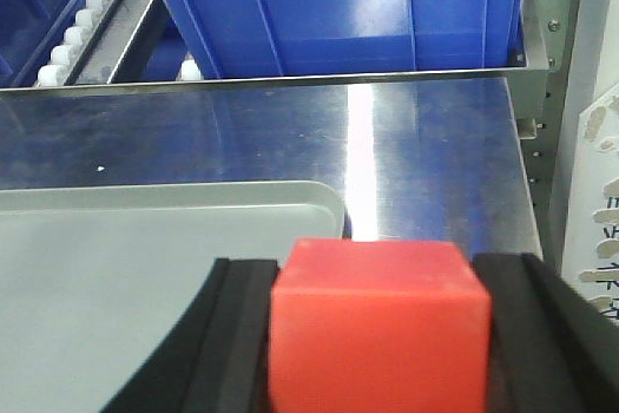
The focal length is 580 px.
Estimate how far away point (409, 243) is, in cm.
11.5
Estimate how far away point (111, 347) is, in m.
0.370
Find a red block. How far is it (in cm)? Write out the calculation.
Location: (375, 347)
Edges: (269, 339), (491, 339)
Size in the image = 491 − 269 = 222 px
Actual size ≈ 3.4 cm
Distance = focal length × actual size / size in the image = 580 × 3.4 / 222 = 8.9 cm
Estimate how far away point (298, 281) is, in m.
0.091
